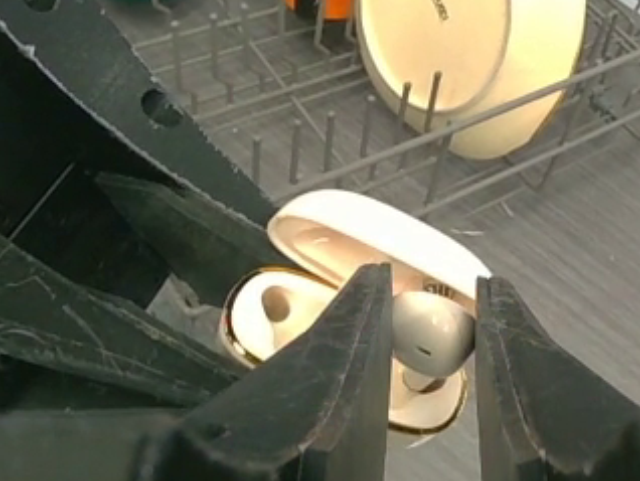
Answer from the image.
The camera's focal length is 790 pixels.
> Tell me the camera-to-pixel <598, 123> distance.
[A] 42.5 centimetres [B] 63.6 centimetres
[B] 63.6 centimetres
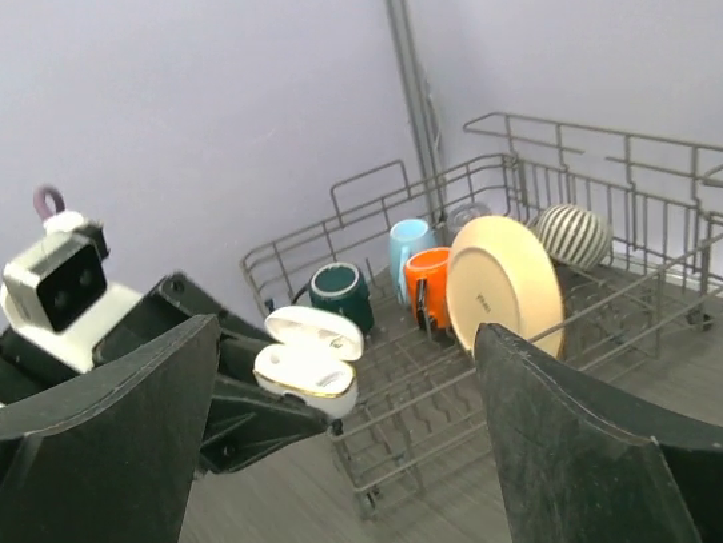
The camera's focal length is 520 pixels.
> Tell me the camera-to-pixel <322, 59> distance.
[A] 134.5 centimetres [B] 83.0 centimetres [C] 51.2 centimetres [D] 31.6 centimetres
[B] 83.0 centimetres
